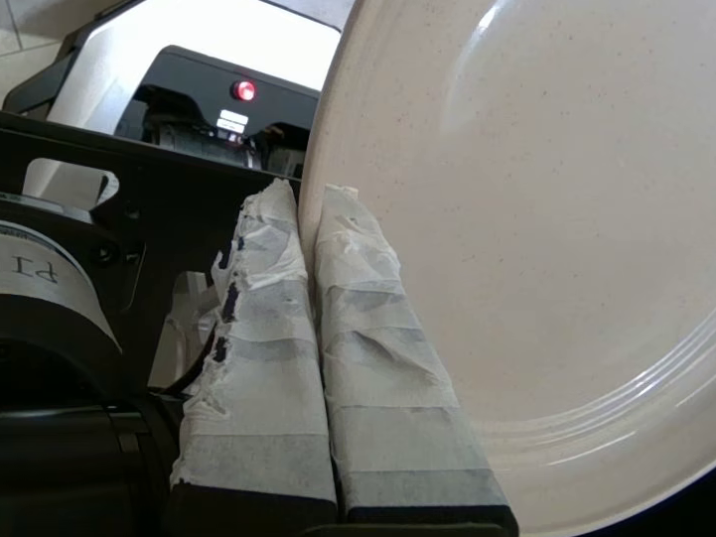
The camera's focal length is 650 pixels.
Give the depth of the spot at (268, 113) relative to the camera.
36.2 inches.
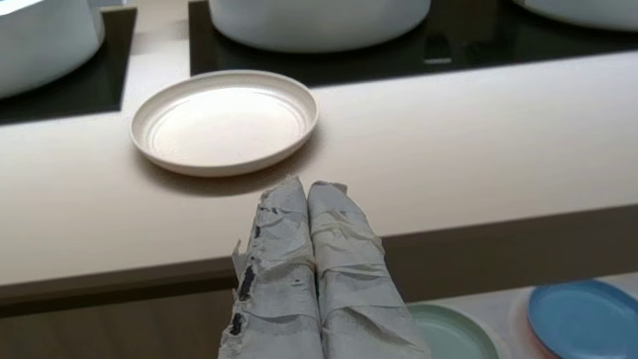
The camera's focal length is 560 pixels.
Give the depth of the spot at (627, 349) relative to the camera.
34.4 inches.
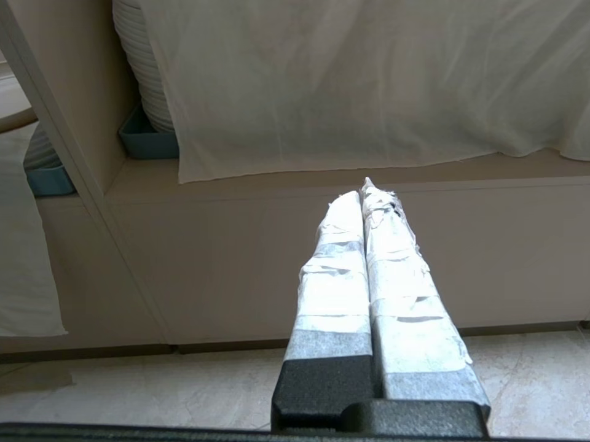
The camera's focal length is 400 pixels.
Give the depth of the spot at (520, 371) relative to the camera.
27.4 inches.
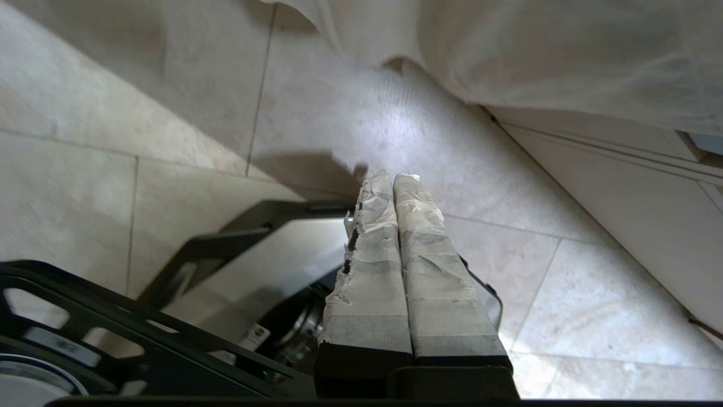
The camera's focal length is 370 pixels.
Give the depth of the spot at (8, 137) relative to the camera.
24.1 inches.
